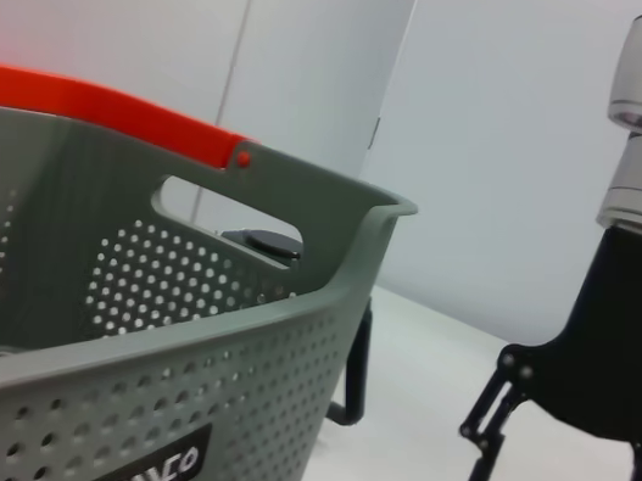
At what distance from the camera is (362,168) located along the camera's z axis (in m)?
1.002

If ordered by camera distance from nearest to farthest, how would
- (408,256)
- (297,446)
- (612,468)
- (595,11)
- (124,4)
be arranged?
1. (297,446)
2. (124,4)
3. (612,468)
4. (595,11)
5. (408,256)

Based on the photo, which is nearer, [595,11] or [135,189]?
[135,189]

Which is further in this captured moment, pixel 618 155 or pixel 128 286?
pixel 618 155

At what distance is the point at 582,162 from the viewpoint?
90.0 cm

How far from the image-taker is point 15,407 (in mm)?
181

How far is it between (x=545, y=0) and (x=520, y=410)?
49.6 cm

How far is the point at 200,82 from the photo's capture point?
1.994ft

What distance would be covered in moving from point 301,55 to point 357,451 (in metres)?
0.399

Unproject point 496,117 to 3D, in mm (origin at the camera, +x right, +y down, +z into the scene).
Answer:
(219, -154, 936)

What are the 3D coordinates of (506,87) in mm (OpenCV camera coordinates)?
(228, -190, 929)

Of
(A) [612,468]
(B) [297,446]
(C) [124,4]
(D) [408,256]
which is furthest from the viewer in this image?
(D) [408,256]

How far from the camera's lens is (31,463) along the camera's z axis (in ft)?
0.633

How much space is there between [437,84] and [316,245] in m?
0.605

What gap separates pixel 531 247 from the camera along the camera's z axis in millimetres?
933

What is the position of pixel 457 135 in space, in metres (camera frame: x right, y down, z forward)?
(0.175, -0.134, 0.958)

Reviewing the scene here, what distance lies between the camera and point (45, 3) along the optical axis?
17.70 inches

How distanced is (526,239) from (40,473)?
31.93 inches

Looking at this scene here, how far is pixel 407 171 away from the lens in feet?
3.240

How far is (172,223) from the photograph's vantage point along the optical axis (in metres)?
0.461

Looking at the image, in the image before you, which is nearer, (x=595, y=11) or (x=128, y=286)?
(x=128, y=286)

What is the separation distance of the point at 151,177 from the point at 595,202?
0.613m

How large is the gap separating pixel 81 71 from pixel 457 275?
24.02 inches
